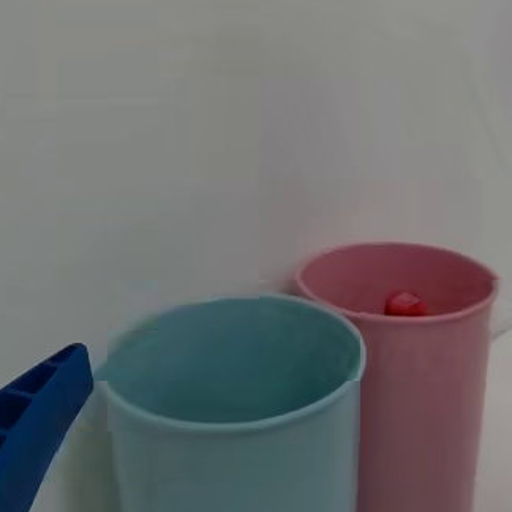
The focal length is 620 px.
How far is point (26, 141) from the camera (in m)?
0.36
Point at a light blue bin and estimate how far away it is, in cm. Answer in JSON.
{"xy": [236, 457], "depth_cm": 32.1}
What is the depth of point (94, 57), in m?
0.38
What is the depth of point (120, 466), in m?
0.35
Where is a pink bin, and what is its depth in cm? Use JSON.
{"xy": [421, 397], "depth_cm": 45.2}
